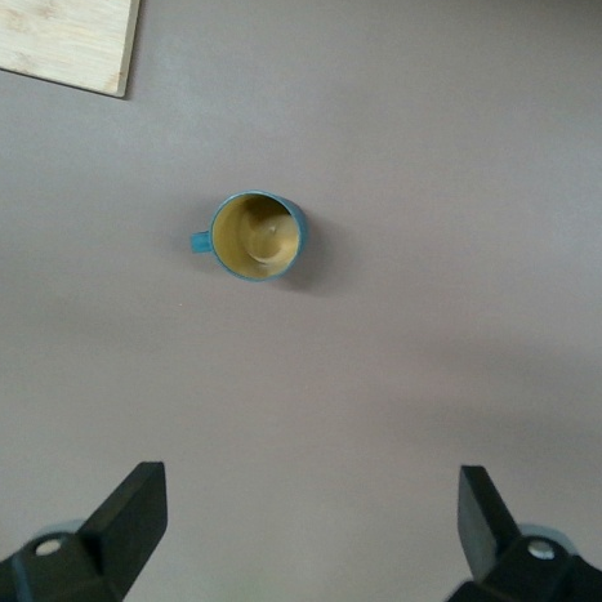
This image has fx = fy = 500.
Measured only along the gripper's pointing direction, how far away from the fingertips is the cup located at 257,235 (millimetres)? It's 393mm.
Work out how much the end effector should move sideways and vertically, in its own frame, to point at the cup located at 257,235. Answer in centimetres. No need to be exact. You'd move 9cm left and 8cm up.
